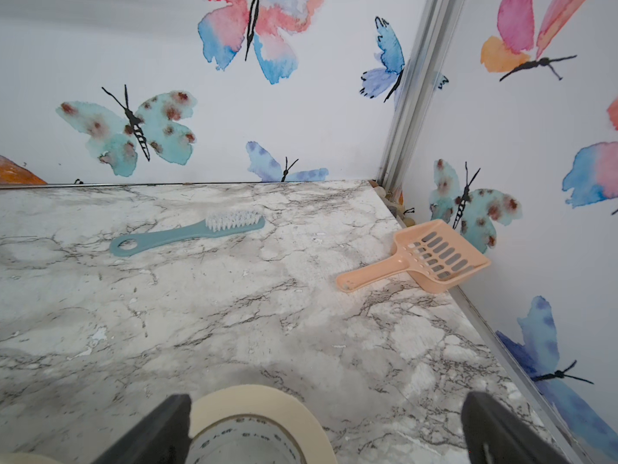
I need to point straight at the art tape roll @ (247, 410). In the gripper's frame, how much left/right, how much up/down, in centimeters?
left by 4.5, then down by 7.6
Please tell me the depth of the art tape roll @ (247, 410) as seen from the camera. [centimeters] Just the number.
17.9
